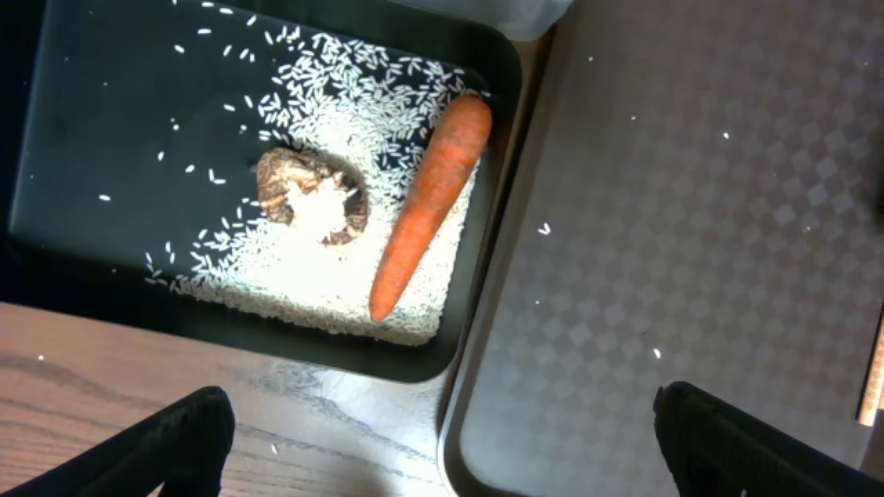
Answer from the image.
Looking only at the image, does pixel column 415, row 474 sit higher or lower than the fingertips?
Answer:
Lower.
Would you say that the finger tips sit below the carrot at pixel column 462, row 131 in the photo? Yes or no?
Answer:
Yes.
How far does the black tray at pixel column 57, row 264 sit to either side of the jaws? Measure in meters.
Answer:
Left by 0.221 meters.
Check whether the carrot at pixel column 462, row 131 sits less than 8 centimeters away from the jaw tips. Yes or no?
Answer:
No.
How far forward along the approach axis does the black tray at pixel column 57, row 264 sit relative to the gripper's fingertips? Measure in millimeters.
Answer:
Roughly 152 millimeters.
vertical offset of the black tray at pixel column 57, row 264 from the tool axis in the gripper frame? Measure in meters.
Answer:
Down by 0.047 meters.
